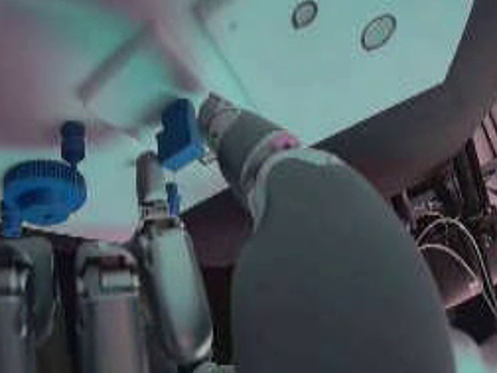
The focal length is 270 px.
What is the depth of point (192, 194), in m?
0.252
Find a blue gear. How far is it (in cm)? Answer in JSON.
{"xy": [44, 190], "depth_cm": 15.7}
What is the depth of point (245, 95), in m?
0.147
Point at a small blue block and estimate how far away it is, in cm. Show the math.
Pixel: (178, 131)
Endpoints: (168, 105), (185, 165)
Apparent span = √((185 − 168)² + (165 − 105)²) = 62 px
Actual span ≈ 2.9 cm
Depth = focal length × actual span / apparent span = 270 × 2.9 / 62 = 12.6 cm
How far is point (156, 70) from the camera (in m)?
0.118
